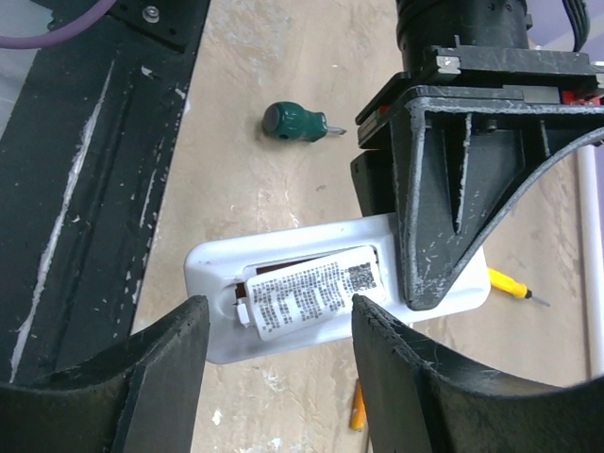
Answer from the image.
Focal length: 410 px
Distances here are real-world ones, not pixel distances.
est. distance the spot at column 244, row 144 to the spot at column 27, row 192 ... 170 mm.
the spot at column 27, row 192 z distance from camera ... 257 mm.
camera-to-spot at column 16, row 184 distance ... 255 mm.
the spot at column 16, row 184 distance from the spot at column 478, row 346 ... 461 mm.
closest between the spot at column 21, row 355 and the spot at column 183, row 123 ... The spot at column 21, row 355.
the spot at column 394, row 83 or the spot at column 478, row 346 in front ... The spot at column 394, row 83.
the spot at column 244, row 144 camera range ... 359 mm.
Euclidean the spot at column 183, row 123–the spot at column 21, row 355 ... 201 mm.
